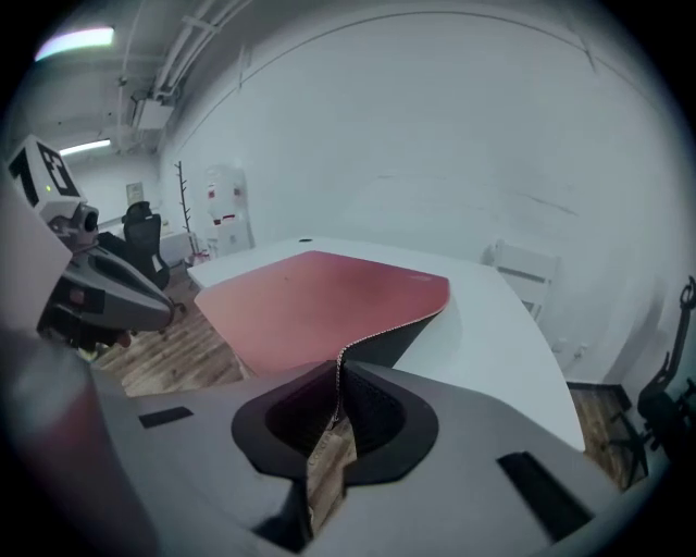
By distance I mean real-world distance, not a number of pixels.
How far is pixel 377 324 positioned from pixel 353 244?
0.54 metres

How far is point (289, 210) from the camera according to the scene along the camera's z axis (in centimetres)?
101.0

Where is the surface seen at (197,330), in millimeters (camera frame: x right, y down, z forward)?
(-1350, 458, 1156)

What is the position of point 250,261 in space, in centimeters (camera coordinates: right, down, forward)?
(-30.9, -5.8, 48.6)

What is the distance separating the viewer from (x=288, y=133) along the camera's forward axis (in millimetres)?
799

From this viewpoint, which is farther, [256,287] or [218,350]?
[218,350]

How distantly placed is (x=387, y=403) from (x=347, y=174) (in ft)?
3.05

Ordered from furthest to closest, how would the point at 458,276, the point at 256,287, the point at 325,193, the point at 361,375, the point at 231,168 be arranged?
the point at 231,168 → the point at 325,193 → the point at 458,276 → the point at 256,287 → the point at 361,375

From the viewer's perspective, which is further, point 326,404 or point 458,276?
point 458,276

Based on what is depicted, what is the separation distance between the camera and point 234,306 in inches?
9.82

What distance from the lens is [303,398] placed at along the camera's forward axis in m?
0.07

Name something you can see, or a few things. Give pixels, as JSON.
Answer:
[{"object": "dark underside", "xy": [392, 341]}]

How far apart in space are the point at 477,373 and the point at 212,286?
50.9 centimetres

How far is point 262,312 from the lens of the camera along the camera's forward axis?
23.3 centimetres

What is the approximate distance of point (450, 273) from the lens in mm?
423

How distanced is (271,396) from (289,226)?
1133 millimetres

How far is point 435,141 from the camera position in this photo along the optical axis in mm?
545

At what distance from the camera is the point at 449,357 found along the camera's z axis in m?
0.17
